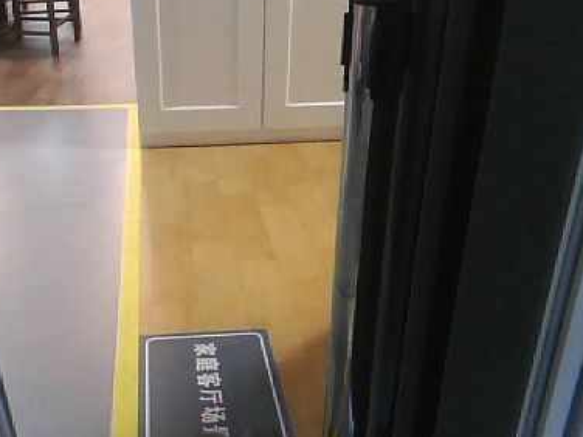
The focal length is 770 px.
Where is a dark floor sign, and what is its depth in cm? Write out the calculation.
Position in the image: (208, 383)
Edge pixels: (141, 400), (280, 389)
Apparent span = √((280 - 141)² + (400 - 389)²) = 139 px
True span ≈ 30.2 cm
Distance = focal length · true span / apparent span = 770 · 30.2 / 139 = 167.3 cm
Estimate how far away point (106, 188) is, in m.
2.69
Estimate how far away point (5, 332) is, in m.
1.90
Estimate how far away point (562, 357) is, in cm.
29.8
